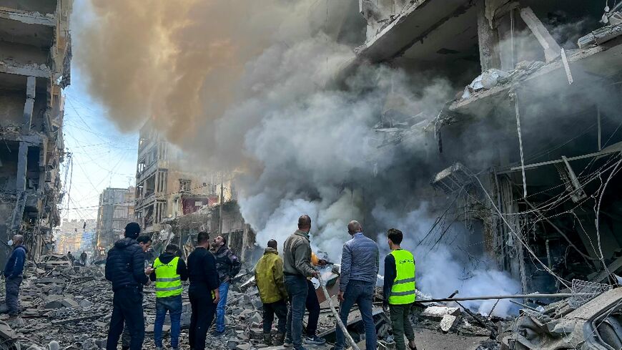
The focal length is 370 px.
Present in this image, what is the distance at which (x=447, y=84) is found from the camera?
1198cm

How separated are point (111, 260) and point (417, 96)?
10.4 m

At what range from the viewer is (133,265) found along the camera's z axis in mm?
4422

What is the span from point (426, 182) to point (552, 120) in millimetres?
3935

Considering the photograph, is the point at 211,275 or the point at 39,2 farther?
the point at 39,2

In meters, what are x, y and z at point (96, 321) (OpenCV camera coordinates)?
(-4.06, 2.78, 7.05)

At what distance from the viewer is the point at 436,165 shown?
10.9m

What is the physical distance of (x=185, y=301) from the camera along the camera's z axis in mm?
9680

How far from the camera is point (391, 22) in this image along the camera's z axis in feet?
36.1

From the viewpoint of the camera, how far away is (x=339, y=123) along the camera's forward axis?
41.9 ft

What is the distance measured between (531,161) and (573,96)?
1744mm

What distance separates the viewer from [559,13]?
890 centimetres

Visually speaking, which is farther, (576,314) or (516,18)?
(516,18)

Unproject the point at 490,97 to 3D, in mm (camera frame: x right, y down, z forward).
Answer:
(3824, -1642, 7898)

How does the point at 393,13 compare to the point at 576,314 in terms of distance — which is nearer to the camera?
the point at 576,314

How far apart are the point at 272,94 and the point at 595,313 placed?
1265cm

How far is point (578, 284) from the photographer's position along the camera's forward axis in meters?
4.93

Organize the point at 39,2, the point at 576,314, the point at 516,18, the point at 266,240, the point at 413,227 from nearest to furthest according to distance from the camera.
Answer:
the point at 576,314, the point at 516,18, the point at 413,227, the point at 266,240, the point at 39,2

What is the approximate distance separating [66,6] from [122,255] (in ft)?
78.2

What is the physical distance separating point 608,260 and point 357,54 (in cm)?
901

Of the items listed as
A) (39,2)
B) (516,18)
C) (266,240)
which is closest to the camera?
(516,18)

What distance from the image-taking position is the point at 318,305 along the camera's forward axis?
526cm

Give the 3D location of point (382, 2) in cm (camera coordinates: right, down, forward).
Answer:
(248, -594, 1280)
